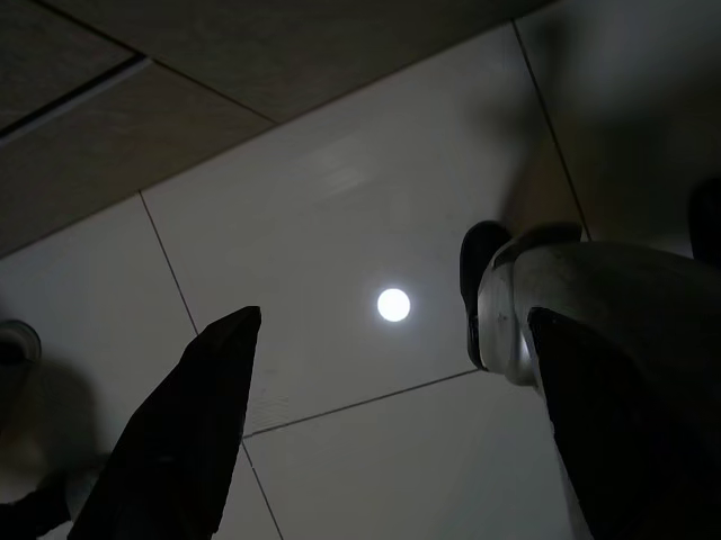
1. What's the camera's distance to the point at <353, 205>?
59 centimetres
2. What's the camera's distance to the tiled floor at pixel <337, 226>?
60 centimetres
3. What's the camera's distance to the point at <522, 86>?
53 centimetres
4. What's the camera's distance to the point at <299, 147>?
59 centimetres
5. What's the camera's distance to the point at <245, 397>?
10 centimetres
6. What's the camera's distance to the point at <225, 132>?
50 centimetres
